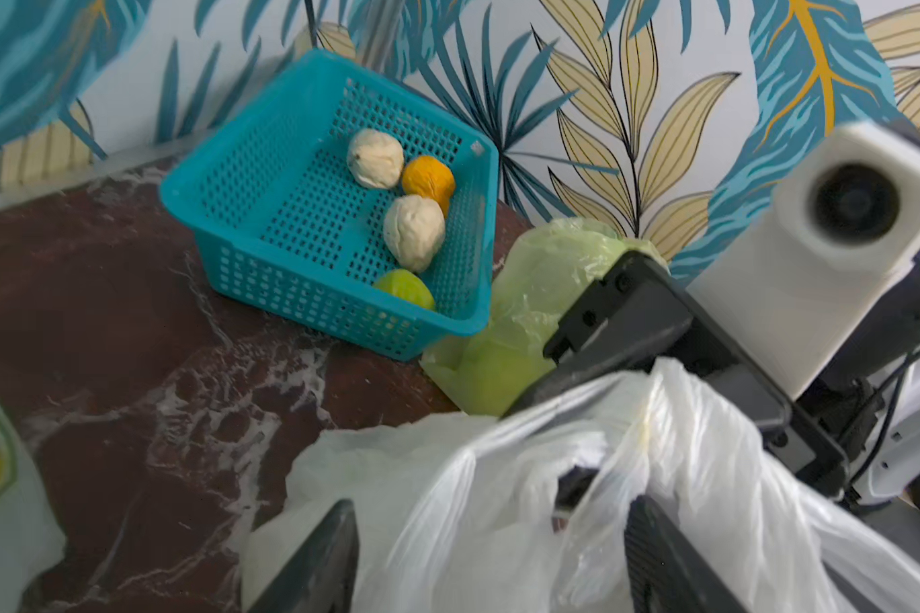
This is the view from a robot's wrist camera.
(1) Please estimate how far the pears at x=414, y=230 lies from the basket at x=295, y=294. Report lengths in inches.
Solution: Roughly 6 inches in a straight line.
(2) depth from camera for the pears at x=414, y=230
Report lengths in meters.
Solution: Depth: 0.50 meters.
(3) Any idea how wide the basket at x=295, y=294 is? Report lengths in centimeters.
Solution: The basket at x=295, y=294: about 27 centimeters.
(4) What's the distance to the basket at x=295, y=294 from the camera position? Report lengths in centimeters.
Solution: 38 centimeters.
